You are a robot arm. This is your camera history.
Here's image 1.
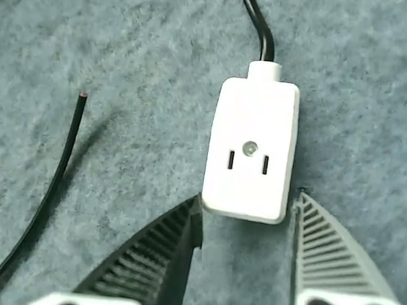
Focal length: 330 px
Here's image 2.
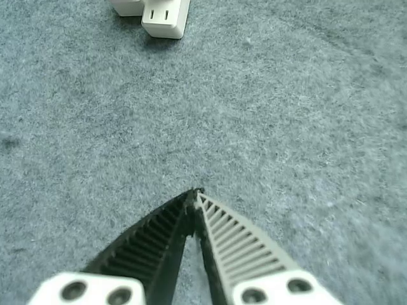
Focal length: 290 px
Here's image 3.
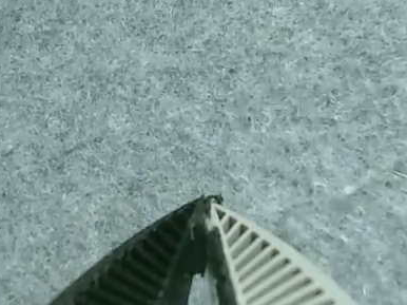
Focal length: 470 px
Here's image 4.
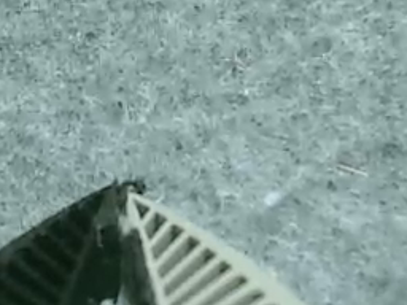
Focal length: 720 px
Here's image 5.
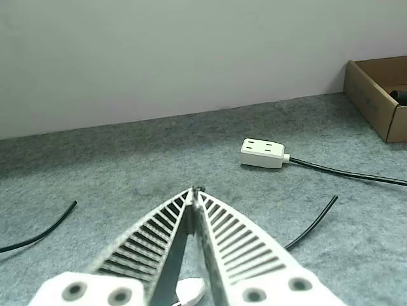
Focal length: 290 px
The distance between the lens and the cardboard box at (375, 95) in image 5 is 361 millimetres.
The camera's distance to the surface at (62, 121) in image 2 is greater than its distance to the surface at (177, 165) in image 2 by 30 millimetres.
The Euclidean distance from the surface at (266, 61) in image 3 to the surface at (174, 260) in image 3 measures 95 millimetres.
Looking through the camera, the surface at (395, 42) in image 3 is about 166 millimetres away.
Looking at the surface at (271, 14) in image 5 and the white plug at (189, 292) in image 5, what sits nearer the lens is the white plug at (189, 292) in image 5.
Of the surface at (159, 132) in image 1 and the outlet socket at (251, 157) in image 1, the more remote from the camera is the surface at (159, 132) in image 1.
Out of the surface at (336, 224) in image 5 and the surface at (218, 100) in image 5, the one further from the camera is the surface at (218, 100) in image 5.
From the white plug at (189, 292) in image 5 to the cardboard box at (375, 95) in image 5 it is 321 millimetres.
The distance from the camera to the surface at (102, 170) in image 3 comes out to 186 millimetres.
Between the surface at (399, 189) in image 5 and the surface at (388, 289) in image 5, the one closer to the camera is the surface at (388, 289) in image 5.
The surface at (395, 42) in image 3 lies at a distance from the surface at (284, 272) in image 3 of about 105 millimetres.
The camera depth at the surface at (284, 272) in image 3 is 99 millimetres.
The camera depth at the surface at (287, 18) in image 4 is 172 millimetres.
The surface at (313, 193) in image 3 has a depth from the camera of 164 millimetres.
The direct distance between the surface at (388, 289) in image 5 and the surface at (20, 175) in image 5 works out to 432 millimetres.
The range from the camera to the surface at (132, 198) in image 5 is 325 millimetres.
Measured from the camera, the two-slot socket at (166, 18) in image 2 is 215 millimetres away.
